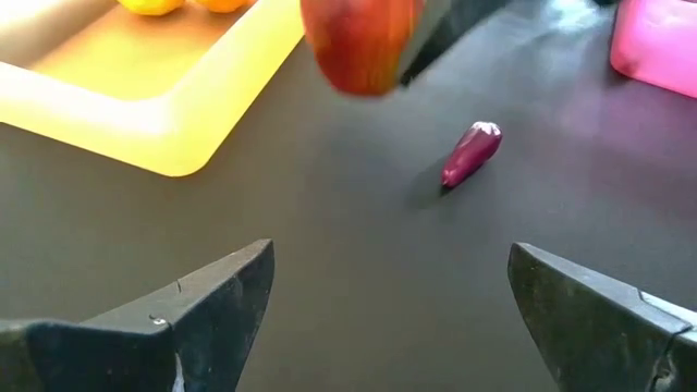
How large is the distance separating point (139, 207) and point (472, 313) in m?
0.199

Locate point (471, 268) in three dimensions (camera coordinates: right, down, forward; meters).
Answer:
(0.068, 0.039, 0.202)

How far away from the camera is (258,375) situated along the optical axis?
165 mm

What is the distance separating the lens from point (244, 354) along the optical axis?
8.9 cm

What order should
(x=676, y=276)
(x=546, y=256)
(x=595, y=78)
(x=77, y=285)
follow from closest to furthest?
(x=546, y=256), (x=77, y=285), (x=676, y=276), (x=595, y=78)

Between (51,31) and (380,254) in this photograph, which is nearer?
(380,254)

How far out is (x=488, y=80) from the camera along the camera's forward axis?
30.3cm

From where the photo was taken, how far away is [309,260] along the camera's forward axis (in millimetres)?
197

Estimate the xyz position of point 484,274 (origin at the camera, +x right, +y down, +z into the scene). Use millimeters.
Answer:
(75, 43, 200)

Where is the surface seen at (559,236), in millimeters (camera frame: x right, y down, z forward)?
(129, 23, 218)

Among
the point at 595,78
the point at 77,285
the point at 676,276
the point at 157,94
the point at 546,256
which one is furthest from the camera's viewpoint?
the point at 595,78

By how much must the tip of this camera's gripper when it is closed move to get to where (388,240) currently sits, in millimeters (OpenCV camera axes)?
(11, 5, 99)

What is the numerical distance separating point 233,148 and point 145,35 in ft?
0.521

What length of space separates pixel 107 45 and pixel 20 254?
0.190 metres

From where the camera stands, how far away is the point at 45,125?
216 millimetres

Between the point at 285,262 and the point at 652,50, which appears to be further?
the point at 652,50

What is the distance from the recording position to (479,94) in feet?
0.956

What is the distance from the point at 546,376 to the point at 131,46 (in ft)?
1.224

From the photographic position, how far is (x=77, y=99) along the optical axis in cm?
17.8

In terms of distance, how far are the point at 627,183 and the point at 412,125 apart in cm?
15.7

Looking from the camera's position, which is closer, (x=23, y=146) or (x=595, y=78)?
(x=23, y=146)

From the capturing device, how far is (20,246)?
18.9 cm

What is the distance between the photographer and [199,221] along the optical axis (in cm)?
20.6

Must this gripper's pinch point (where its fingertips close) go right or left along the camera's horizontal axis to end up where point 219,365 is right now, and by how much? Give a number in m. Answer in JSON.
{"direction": "left", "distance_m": 0.039}

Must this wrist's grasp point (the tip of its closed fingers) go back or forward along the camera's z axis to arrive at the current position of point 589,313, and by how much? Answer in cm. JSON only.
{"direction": "back", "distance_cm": 3.8}

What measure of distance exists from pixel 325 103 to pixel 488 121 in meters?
0.127

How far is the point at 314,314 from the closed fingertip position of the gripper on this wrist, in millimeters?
87
